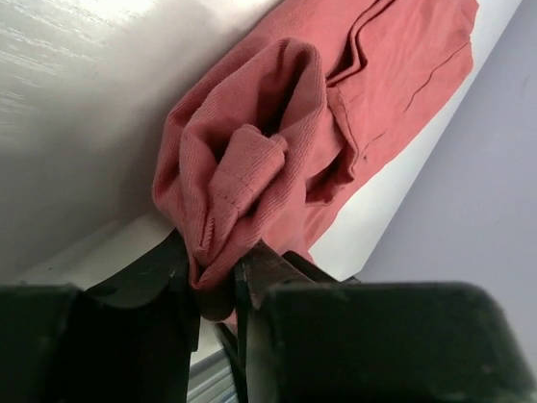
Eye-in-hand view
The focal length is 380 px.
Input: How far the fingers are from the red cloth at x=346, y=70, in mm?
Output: 95 mm.
